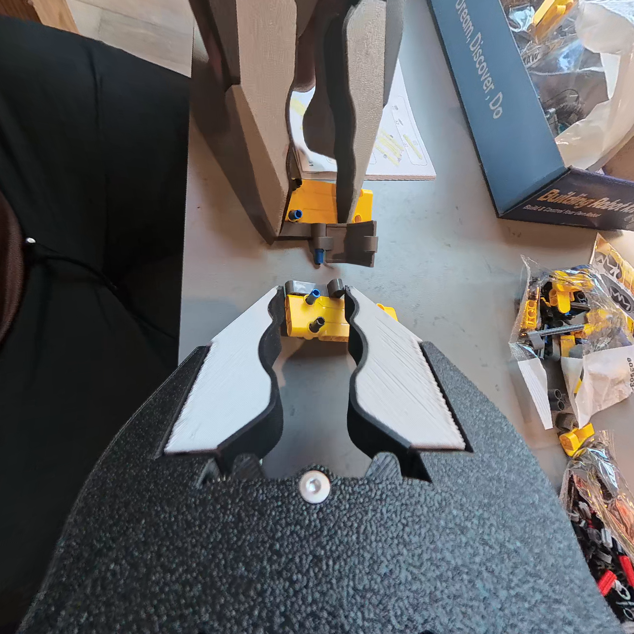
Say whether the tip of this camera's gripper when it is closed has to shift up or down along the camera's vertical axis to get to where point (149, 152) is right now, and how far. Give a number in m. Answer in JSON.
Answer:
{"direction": "up", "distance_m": 0.156}

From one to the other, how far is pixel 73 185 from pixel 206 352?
265 millimetres

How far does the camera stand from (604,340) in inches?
8.00

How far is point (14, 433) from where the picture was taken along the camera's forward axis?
16.9 centimetres

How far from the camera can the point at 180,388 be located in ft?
0.25

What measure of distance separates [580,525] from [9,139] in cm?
50.3

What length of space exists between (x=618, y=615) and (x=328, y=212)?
11.79 inches

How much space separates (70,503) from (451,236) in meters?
0.33

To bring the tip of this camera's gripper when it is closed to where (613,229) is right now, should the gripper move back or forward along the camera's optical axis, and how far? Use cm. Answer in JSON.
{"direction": "forward", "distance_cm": 15.0}

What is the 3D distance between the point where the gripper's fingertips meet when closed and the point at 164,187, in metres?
0.25

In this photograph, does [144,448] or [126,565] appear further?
[144,448]

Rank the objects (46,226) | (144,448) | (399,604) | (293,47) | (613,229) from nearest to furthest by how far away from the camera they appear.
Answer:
(399,604)
(144,448)
(293,47)
(46,226)
(613,229)

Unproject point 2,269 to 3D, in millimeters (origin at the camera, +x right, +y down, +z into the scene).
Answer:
(-218, -33, 185)

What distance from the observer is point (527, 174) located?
218 millimetres

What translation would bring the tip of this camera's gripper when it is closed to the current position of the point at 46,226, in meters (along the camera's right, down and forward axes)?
(-0.223, -0.061, 0.067)

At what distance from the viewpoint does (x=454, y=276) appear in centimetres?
20.7

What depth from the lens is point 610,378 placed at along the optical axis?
0.19 m

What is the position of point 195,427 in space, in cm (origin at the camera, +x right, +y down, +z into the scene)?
(-3.0, 2.8, 6.7)

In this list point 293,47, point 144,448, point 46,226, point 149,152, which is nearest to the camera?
point 144,448

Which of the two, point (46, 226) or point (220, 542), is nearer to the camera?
point (220, 542)

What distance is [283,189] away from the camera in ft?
0.43

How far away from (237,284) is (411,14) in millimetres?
375

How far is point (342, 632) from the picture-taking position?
0.04m

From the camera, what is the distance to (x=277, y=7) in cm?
10.2

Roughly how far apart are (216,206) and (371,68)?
10.7 cm

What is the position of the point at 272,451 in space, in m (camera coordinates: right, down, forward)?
(-0.022, 0.067, 0.132)

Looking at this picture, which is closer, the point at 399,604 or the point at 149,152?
the point at 399,604
